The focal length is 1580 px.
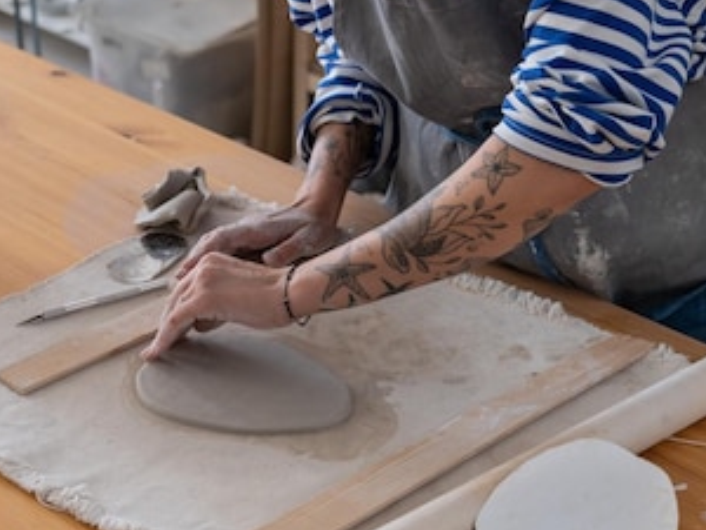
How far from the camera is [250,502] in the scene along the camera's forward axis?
124cm

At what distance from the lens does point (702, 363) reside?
1.38 meters

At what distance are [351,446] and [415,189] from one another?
1.46ft

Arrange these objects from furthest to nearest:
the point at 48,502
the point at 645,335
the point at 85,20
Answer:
the point at 85,20
the point at 645,335
the point at 48,502

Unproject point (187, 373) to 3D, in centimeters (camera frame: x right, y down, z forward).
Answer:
(-15, 10, 138)

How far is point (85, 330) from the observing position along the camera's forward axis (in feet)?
4.81

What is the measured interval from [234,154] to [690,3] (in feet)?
1.82

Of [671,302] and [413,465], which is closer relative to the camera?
[413,465]

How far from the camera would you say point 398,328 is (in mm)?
1480

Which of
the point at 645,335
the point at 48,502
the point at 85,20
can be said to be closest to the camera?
the point at 48,502

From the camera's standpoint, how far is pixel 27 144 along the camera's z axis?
1.84 metres

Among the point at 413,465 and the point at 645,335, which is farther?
the point at 645,335

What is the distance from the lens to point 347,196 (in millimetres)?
1720

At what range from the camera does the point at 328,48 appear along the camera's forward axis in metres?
1.67

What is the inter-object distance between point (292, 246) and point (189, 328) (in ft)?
0.57

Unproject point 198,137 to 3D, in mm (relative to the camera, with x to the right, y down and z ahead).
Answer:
(-184, -152, 1874)

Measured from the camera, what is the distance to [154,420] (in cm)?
134

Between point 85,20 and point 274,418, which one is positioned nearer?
point 274,418

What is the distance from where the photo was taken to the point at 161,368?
138 centimetres

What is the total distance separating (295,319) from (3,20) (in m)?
3.13

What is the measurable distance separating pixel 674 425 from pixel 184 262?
480mm

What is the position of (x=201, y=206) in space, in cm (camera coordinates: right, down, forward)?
(-16, -6, 167)

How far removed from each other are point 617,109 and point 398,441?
1.06 feet
